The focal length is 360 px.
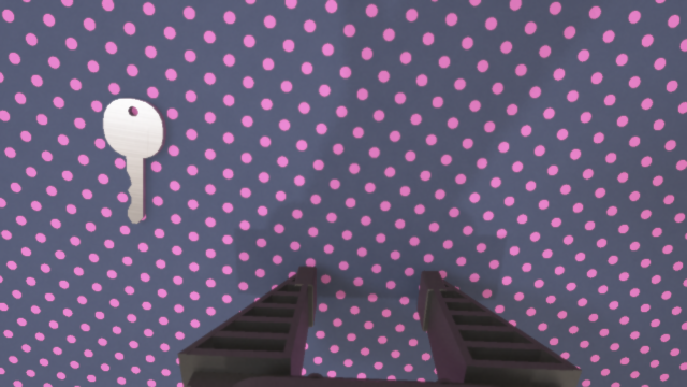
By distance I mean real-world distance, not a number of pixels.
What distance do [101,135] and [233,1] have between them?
2.89 inches

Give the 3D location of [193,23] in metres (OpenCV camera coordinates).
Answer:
(-0.054, -0.062, 0.129)

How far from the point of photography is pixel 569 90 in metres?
0.14

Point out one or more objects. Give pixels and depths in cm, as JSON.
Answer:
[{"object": "key", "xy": [135, 143], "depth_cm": 13.8}]

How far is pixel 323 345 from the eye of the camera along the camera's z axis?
167mm

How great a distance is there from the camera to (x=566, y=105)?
137 millimetres

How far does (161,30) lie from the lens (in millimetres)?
130

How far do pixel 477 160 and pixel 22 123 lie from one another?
0.18 meters

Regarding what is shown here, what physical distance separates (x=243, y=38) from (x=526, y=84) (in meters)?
0.11

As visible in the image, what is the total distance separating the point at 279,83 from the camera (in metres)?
0.14

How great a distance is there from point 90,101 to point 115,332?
104 mm

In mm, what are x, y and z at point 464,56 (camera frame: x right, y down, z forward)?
(45, -51, 132)

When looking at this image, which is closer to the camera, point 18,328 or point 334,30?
point 334,30

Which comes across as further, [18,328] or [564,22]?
[18,328]

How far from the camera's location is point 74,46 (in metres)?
0.13

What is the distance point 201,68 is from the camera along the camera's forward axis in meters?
0.13

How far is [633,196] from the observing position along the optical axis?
146mm
